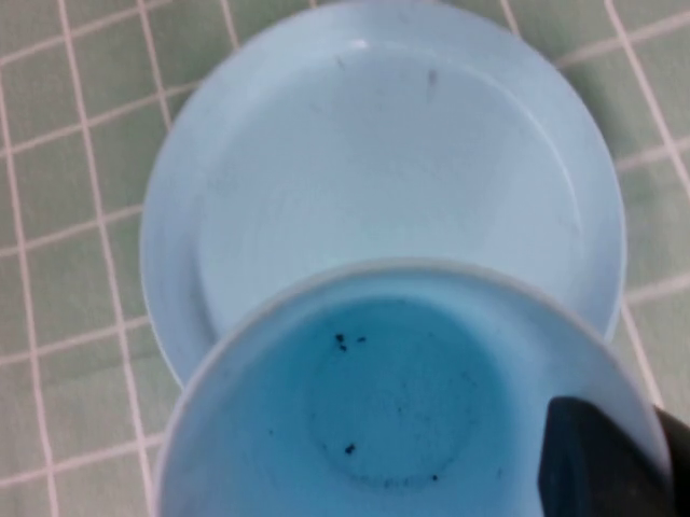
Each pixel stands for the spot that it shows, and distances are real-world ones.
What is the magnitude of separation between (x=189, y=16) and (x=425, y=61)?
12.1cm

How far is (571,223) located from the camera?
27.0 cm

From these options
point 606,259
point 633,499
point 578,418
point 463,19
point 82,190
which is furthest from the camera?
point 82,190

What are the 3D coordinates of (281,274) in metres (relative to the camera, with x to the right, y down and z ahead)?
(-0.024, 0.004, 0.287)

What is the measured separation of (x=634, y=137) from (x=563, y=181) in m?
0.040

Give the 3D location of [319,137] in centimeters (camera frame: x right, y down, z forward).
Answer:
(-0.8, -5.9, 29.6)

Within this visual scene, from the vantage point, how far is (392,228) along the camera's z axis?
28.3 centimetres

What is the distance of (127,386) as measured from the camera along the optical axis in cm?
29.3

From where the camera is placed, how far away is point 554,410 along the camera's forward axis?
0.361 feet

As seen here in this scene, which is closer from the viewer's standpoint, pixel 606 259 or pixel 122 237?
pixel 606 259

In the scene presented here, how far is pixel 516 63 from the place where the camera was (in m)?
0.282

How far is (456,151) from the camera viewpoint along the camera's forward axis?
0.284 m

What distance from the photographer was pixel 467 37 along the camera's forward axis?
0.287 meters

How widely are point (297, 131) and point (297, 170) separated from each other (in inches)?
0.72

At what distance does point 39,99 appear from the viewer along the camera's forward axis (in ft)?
1.095

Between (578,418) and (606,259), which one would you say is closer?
(578,418)

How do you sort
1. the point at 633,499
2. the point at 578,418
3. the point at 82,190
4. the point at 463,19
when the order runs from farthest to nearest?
the point at 82,190 → the point at 463,19 → the point at 578,418 → the point at 633,499

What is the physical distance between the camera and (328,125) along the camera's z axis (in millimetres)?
296

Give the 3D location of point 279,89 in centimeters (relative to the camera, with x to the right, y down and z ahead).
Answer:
(-2.6, -8.2, 30.3)

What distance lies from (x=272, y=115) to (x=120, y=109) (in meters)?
0.080

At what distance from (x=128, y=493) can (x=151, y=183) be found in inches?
5.35

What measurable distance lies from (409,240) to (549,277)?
2.32 inches
